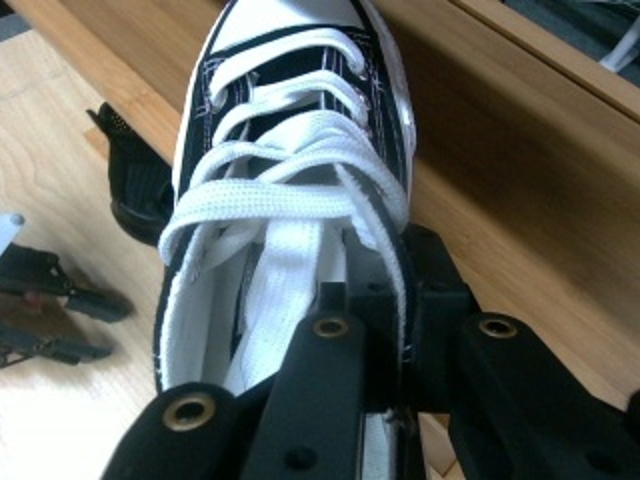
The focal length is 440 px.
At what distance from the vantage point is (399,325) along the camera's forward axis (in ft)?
0.268

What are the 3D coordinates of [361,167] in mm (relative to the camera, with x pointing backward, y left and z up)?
(-94, -9, 16)

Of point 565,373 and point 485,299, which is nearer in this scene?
point 565,373

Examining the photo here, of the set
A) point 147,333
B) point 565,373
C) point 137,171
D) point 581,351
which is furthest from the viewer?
point 147,333

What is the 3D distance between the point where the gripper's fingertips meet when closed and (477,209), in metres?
0.113

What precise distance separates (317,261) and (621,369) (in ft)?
0.487

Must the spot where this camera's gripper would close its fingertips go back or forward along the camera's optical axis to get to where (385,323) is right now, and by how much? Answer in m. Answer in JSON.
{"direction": "back", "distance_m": 0.031}

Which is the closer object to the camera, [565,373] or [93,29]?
[565,373]

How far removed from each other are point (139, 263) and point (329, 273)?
323 millimetres

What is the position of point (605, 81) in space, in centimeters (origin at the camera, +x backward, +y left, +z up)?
(-24.6, -16.9, 9.4)

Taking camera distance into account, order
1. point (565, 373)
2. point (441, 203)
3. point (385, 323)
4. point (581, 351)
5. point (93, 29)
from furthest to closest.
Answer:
point (93, 29) → point (441, 203) → point (581, 351) → point (385, 323) → point (565, 373)

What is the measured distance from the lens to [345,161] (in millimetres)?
94

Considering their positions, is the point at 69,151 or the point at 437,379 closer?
the point at 437,379

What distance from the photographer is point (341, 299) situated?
8.5 cm

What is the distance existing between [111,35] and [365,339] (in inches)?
9.91

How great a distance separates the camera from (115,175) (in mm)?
329

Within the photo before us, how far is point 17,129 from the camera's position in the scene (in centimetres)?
45.1

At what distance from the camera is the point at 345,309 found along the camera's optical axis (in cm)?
8.2

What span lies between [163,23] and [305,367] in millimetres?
256

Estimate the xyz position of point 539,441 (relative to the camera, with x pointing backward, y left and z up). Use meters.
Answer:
(-0.049, -0.026, -0.024)

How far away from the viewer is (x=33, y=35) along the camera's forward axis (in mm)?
514

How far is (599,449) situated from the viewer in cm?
4.8

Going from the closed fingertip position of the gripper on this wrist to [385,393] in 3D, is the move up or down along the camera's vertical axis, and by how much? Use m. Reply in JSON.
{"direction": "down", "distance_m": 0.023}

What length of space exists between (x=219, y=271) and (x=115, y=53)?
0.595ft

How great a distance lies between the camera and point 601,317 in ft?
0.594

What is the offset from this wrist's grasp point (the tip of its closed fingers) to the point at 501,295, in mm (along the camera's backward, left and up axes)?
(-73, -63, -18)

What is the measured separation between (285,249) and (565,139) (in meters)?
0.195
